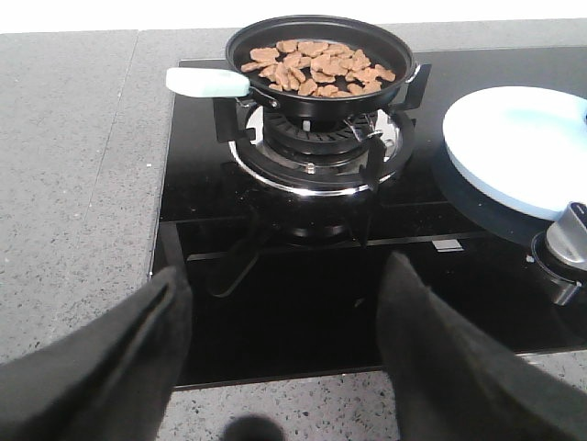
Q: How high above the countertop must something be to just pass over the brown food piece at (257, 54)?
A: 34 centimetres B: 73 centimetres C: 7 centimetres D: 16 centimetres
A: C
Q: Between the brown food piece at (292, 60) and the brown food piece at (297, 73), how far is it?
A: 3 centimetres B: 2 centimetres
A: A
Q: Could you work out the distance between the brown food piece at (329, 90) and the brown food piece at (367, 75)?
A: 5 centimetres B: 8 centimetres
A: A
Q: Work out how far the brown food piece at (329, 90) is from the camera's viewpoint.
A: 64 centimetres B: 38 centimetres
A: B
